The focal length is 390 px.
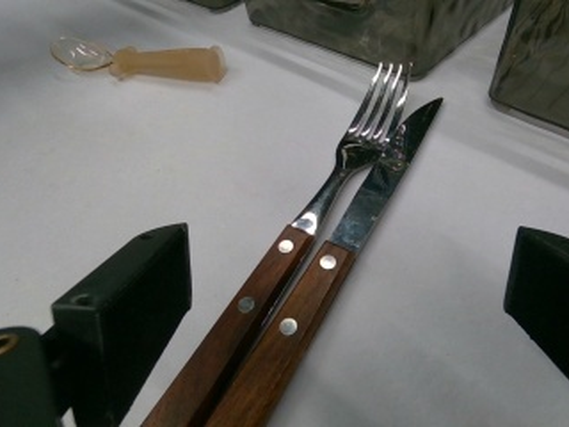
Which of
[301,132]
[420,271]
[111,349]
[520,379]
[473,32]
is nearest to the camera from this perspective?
[111,349]

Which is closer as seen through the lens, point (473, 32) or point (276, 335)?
point (276, 335)

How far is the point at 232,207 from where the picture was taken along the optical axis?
6.98 inches

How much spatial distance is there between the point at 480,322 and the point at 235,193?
0.378ft

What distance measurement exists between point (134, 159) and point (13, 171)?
0.235 ft

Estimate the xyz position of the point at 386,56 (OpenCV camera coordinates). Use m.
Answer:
(0.058, -0.088, 0.213)

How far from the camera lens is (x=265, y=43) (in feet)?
0.873

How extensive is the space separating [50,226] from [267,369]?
0.440 feet

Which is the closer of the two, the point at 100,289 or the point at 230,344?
the point at 100,289

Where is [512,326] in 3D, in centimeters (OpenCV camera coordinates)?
(7.6, 3.7, 12.3)

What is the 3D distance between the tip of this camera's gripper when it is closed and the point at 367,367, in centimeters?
4.6

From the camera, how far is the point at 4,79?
0.298 m

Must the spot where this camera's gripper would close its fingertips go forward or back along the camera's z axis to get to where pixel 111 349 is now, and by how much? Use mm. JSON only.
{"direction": "back", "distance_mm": 49}

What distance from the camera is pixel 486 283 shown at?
0.436ft

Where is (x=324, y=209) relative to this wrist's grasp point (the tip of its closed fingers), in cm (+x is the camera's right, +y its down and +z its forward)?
(0.1, -0.8, 5.1)

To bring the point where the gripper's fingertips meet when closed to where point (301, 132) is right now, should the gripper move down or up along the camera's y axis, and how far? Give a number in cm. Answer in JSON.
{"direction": "up", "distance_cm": 4.9}

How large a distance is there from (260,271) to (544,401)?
98 millimetres

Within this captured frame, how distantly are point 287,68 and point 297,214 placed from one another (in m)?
0.118

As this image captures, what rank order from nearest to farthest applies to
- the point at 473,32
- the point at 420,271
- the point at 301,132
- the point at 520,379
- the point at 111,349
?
1. the point at 111,349
2. the point at 520,379
3. the point at 420,271
4. the point at 301,132
5. the point at 473,32

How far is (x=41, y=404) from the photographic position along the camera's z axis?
4.7cm

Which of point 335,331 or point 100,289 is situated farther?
point 335,331

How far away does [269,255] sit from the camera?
147 mm

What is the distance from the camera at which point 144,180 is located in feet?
0.654

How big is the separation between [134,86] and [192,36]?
6.6 cm

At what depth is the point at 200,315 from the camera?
0.479 feet

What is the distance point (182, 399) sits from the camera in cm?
11.7

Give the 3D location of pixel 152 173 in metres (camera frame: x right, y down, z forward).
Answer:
(-0.067, -0.020, 0.202)
